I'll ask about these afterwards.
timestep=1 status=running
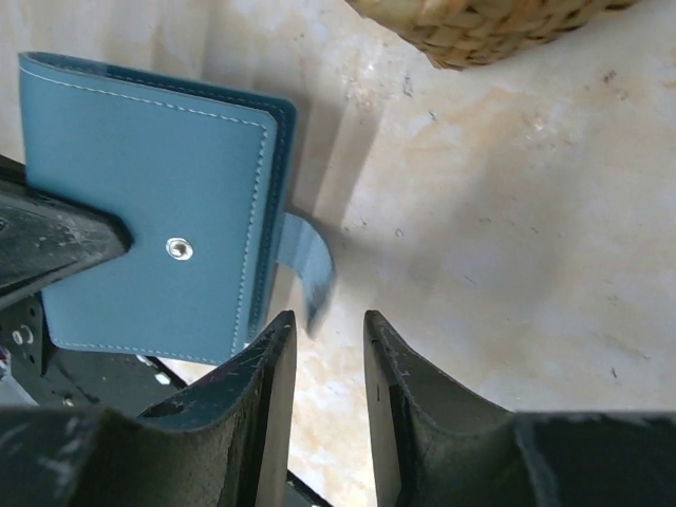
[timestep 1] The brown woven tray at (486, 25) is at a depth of 8.2 centimetres.
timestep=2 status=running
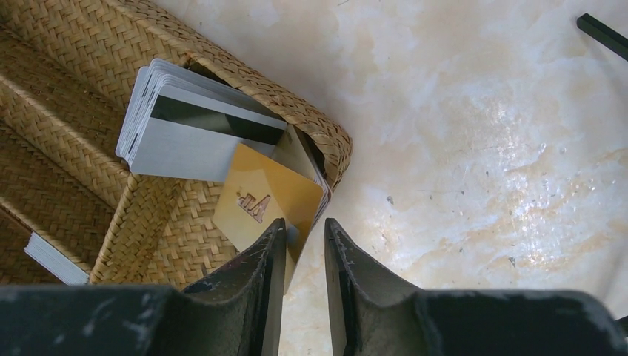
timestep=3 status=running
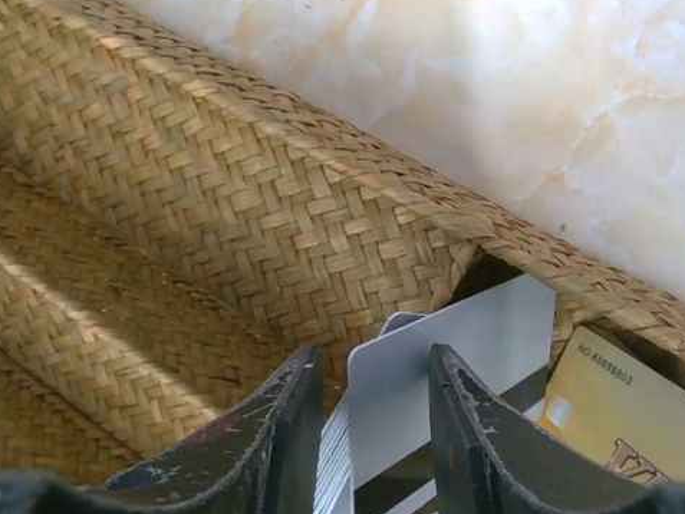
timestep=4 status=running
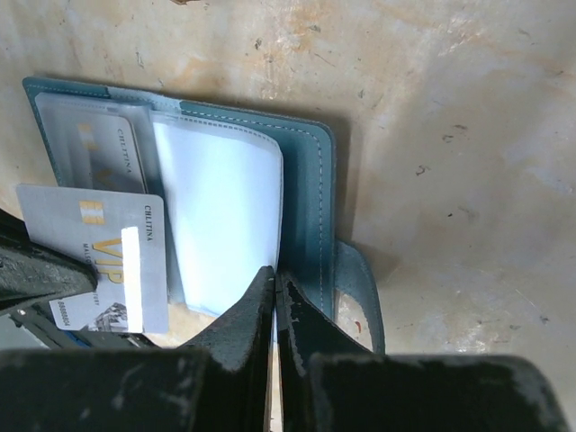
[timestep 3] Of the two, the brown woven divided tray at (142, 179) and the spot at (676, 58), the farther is the brown woven divided tray at (142, 179).
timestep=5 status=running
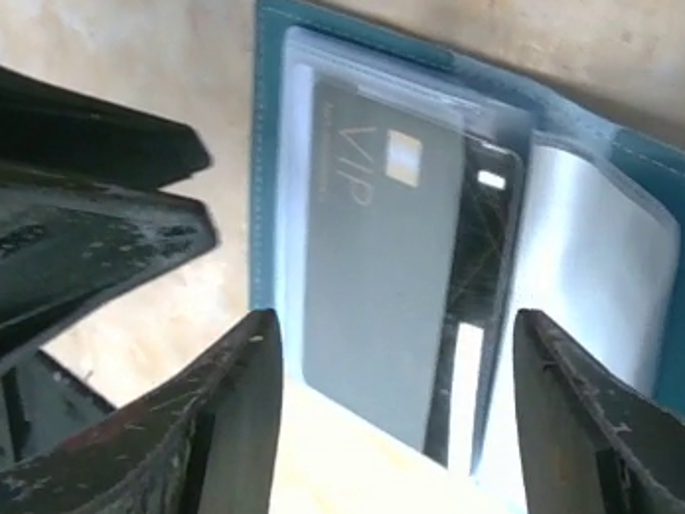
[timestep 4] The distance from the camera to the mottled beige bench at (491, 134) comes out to 9.5 centimetres.
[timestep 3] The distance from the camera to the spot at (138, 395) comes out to 27.3 centimetres.
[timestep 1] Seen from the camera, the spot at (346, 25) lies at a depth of 14.5 centimetres.
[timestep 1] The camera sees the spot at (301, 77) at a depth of 15.8 centimetres.
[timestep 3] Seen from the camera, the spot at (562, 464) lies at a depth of 7.7 centimetres.
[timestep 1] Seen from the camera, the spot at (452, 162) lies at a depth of 13.9 centimetres.
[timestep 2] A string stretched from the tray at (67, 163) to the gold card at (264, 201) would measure 22.8 centimetres.
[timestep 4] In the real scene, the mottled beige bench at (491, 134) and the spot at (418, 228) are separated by 3.4 centimetres, point to point.
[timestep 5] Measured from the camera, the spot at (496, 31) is 16.9 centimetres away.
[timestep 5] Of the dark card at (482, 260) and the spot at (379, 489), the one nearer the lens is the dark card at (482, 260).
